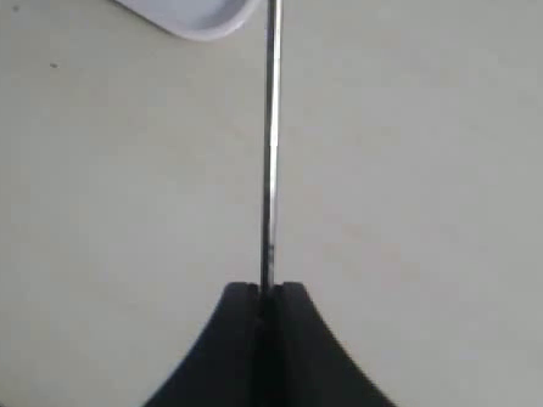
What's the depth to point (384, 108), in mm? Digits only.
344

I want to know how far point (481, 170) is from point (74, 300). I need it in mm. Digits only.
235

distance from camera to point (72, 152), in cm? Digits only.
34.1

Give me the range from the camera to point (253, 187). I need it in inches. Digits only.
13.3

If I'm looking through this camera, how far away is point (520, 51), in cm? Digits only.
34.9

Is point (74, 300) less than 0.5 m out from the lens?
Yes

